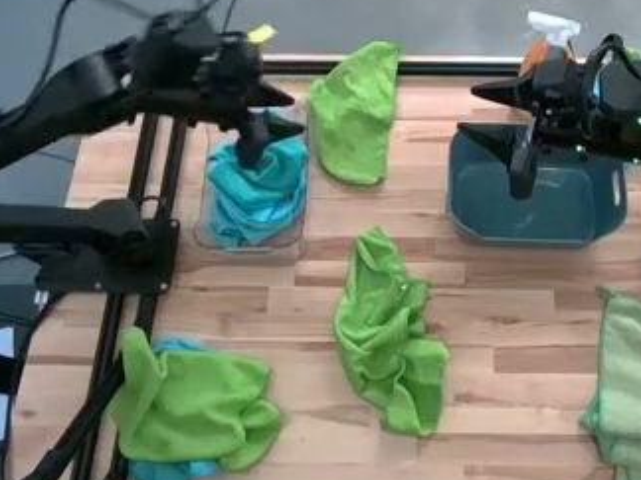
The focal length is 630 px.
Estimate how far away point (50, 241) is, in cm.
84.0
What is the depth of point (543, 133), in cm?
67.4
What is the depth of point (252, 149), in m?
0.732
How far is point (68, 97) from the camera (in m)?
0.667
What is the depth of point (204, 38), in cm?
68.6
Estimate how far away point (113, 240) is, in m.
0.896
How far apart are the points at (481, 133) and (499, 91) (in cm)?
6.6
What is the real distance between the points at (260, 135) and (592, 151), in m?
0.371
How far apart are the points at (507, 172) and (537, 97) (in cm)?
8.1
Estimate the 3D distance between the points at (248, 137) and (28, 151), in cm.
23.2
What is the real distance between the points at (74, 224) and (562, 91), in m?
0.668
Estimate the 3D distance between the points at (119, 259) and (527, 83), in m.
0.645
